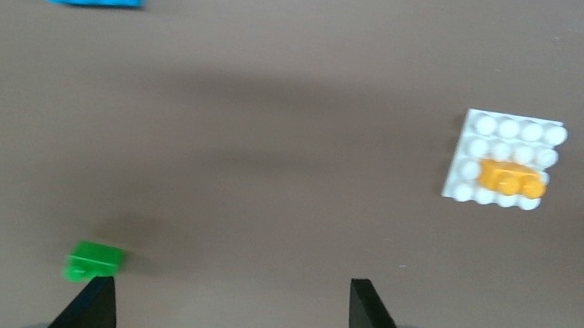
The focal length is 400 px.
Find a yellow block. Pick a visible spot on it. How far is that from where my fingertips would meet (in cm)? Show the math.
Where the fingertips would meet: pixel (234, 286), depth ≈ 16.4 cm
Yellow block: pixel (509, 178), depth ≈ 49.9 cm
Ahead = object depth − fingertip depth = 49.9 − 16.4 = 33.5 cm
Right of the fingertips ≈ 32.8 cm
Down from the fingertips ≈ -0.9 cm
Distance = √(ahead² + right² + down²) = √(33.5² + 32.8² + (-0.9)²) = 46.9 cm
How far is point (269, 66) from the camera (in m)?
0.496
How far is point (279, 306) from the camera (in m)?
0.618
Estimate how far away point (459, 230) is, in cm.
57.7
